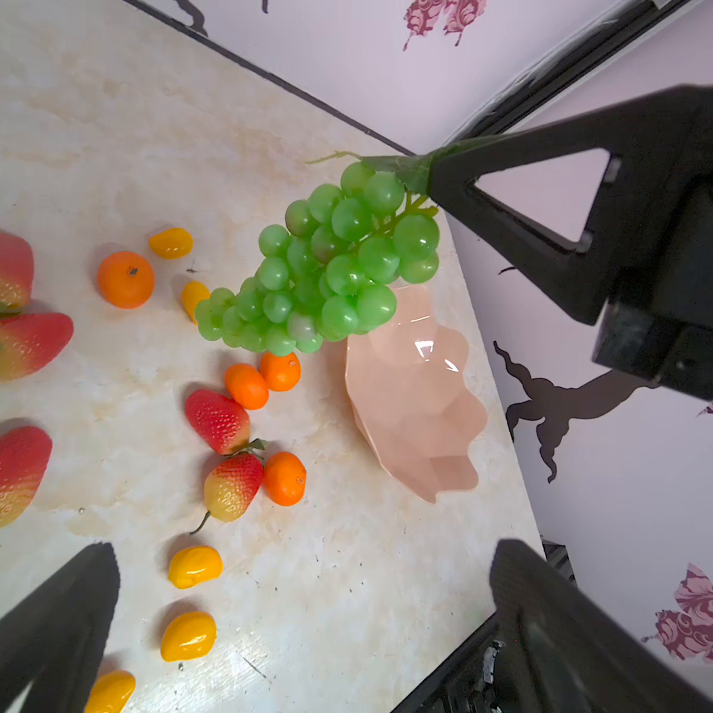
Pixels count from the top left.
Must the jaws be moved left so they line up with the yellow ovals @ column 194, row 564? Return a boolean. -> true
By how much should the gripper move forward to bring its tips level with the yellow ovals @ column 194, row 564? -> 12.4 cm
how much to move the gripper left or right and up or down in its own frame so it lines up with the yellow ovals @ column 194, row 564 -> left 7.4 cm; down 17.3 cm
